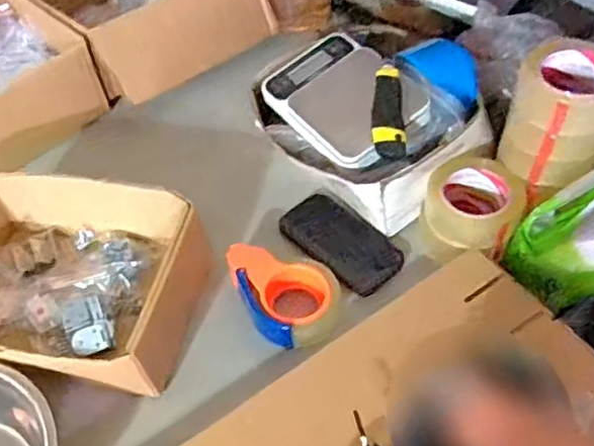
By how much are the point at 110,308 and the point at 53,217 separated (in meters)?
0.186

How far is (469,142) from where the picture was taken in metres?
0.785

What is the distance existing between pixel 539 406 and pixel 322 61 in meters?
0.556

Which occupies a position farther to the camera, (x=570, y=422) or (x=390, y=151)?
(x=390, y=151)

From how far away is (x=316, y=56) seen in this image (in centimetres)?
88.5

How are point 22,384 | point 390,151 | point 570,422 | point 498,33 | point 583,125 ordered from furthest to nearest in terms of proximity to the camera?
point 498,33
point 390,151
point 583,125
point 22,384
point 570,422

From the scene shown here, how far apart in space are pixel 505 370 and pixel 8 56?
35.72 inches

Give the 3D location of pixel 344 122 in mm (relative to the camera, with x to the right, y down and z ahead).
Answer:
(62, -128, 804)

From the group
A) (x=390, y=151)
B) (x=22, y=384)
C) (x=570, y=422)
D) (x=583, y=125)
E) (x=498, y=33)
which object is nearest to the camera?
(x=570, y=422)

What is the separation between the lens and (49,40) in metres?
1.037

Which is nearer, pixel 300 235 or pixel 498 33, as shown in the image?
pixel 300 235

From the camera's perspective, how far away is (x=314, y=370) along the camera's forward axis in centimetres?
63.1

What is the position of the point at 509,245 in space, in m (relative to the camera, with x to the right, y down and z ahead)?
(0.253, 0.028, 0.728)

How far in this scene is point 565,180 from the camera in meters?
0.705

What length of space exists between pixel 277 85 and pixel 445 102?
0.761ft

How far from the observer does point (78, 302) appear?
720 mm

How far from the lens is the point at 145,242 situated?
2.615 feet

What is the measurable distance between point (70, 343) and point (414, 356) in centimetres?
39.5

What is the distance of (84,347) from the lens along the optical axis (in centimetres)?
70.1

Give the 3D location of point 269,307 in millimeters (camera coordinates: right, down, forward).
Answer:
(-31, 97, 686)

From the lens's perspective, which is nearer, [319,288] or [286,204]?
[319,288]

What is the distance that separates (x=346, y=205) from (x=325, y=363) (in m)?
0.242

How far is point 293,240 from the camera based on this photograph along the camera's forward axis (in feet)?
2.712
